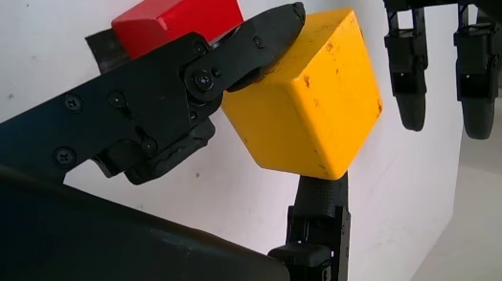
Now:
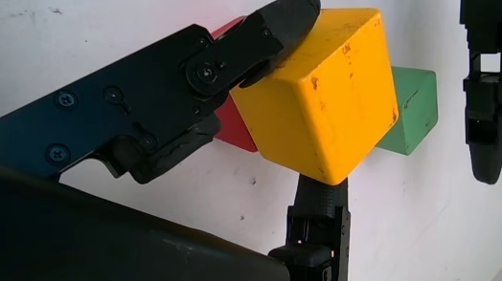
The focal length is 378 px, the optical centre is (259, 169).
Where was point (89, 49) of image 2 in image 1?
[32, 14]
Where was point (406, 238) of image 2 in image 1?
[357, 193]
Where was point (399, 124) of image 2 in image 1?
hidden
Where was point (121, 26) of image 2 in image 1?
out of view
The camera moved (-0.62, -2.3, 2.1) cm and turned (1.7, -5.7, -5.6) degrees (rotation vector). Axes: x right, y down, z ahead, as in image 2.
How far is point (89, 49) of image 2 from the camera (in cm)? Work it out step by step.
In image 1: (32, 14)
Lens distortion: small
With the camera's turn undone = (32, 14) rotated by (-1.7, 5.7, 5.6) degrees = (97, 16)
Shift in y = 16 - 49 = -33 px
Pixels from centre = 16 - 169 = -153 px
Depth = (focal length × move down - pixels from centre × move ahead) / shift = (378 × (-2.3) - (-153) × 2.1) / (-33) = (-869.4 - (-321.3)) / (-33) = -548.1 / (-33) = 16.6 cm
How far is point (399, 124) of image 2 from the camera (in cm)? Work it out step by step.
In image 1: hidden, so can't triangulate
Estimated depth ≈ 26.1 cm
